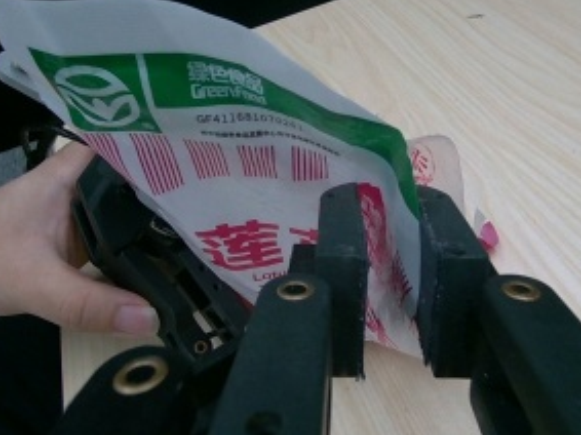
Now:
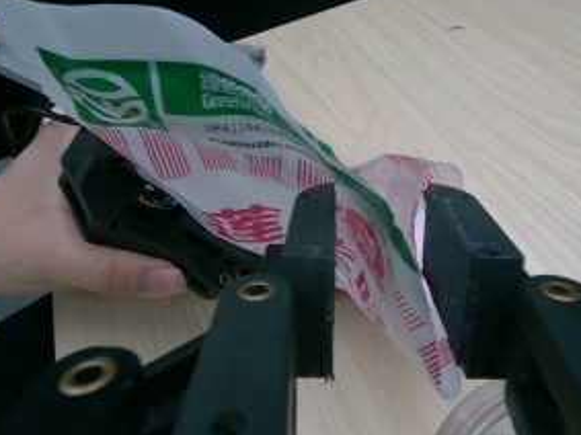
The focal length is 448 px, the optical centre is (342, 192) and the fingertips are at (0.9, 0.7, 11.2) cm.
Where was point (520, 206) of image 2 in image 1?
[544, 206]
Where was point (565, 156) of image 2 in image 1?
out of view
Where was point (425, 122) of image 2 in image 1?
[444, 116]
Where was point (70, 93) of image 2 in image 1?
[63, 96]
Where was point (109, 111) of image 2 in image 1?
[100, 113]
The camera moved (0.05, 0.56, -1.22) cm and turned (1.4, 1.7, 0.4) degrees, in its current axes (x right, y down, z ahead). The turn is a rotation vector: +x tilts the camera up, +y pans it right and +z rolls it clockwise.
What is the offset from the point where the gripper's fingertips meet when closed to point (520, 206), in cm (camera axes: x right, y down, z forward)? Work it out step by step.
In image 1: (544, 206)
Lens distortion: small
Corrected for the turn = (544, 206) rotated by (-1.4, -1.7, -0.4) degrees = (529, 215)
Parallax in x = 529 - 520 = 9 px, too small to triangulate
Estimated depth ≈ 28.3 cm
Right of the camera = (x - centre x) × depth / focal length = (520 - 342) × 28.3 / 448 = 11.2 cm
Down from the camera = (y - centre y) × depth / focal length = (206 - 192) × 28.3 / 448 = 0.9 cm
From the fingertips = (right, down, depth) - fingertips = (11.2, 0.9, 28.3) - (0.9, 0.7, 11.2) = (10.3, 0.2, 17.1) cm
Between the fingers? no
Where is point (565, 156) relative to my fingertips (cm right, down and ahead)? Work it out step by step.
In image 1: out of view, so can't triangulate
Estimated depth ≈ 30.5 cm
Right of the camera = (x - centre x) × depth / focal length = (565 - 342) × 30.5 / 448 = 15.2 cm
Down from the camera = (y - centre y) × depth / focal length = (156 - 192) × 30.5 / 448 = -2.5 cm
From the fingertips = (right, down, depth) - fingertips = (15.2, -2.5, 30.5) - (0.9, 0.7, 11.2) = (14.3, -3.2, 19.3) cm
Between the fingers? no
